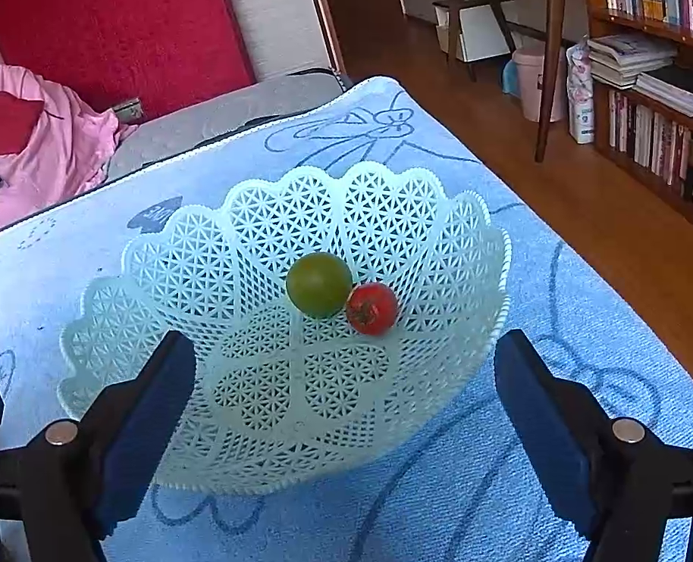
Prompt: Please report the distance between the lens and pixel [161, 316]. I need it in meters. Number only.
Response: 0.257

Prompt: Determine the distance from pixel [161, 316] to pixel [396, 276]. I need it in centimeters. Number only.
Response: 13.7

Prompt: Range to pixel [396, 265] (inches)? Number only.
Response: 10.3

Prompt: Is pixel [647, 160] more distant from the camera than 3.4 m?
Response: no

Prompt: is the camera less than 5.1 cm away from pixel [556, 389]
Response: no

